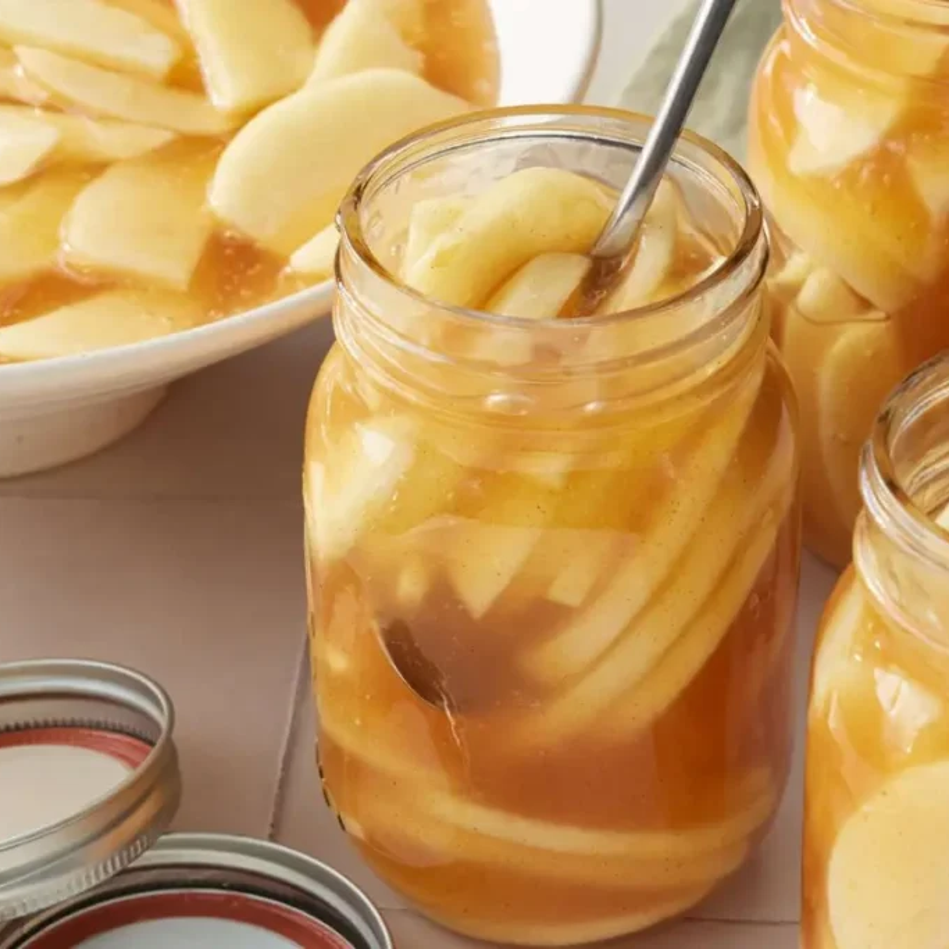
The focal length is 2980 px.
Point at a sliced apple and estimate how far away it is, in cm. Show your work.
Position in the image: (649, 552)
Endpoints: (552, 680), (759, 384)
Size in pixels = √((759 - 552)² + (680 - 384)²) = 361 px
Real size ≈ 5.8 cm
Depth = focal length × real size / size in pixels = 2980 × 5.8 / 361 = 47.9 cm
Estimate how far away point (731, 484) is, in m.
0.488
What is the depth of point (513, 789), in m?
0.495
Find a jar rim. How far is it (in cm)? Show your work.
Position in the image: (592, 135)
Endpoints: (349, 191), (763, 217)
Size in pixels = √((763 - 349)² + (217 - 191)²) = 415 px
Real size ≈ 7.0 cm
Depth = focal length × real size / size in pixels = 2980 × 7.0 / 415 = 50.3 cm
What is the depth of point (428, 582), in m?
0.484
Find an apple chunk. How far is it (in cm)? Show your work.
Position in the image: (317, 153)
Endpoints: (220, 216), (423, 81)
Size in pixels = √((423 - 220)² + (216 - 81)²) = 244 px
Real size ≈ 4.9 cm
Depth = focal length × real size / size in pixels = 2980 × 4.9 / 244 = 59.8 cm
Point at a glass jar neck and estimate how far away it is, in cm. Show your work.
Position in the image: (548, 348)
Endpoints: (338, 266), (762, 292)
Size in pixels = √((762 - 338)² + (292 - 266)²) = 425 px
Real size ≈ 6.8 cm
Depth = focal length × real size / size in pixels = 2980 × 6.8 / 425 = 47.7 cm
